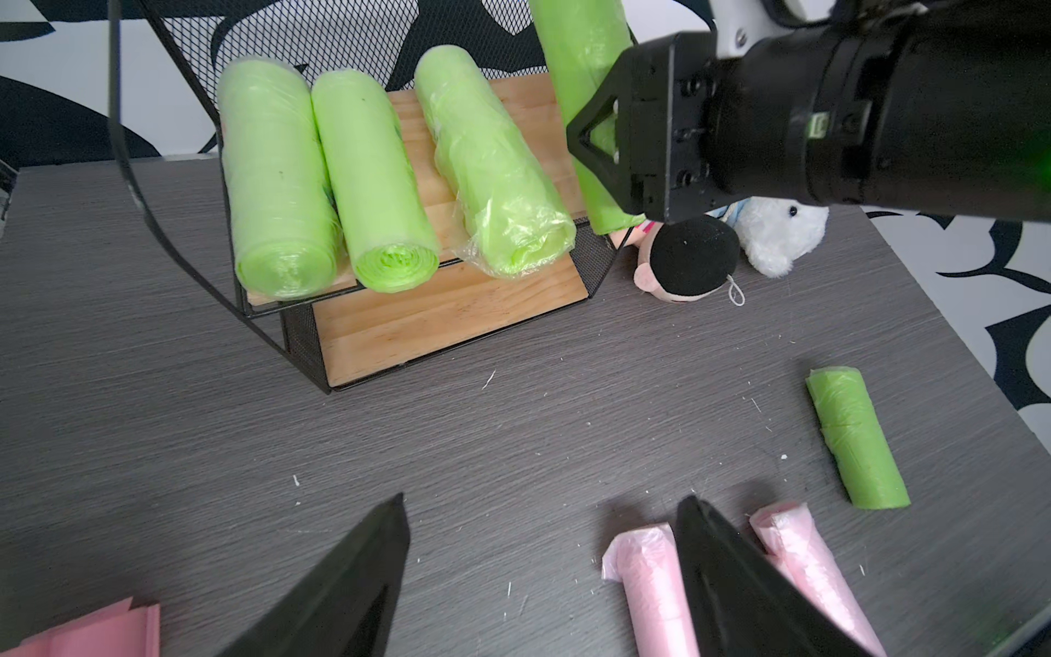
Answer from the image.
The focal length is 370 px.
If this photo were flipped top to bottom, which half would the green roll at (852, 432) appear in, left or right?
right
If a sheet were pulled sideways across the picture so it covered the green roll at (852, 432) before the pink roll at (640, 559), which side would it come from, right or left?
right
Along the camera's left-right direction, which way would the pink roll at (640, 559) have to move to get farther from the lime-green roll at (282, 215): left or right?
right
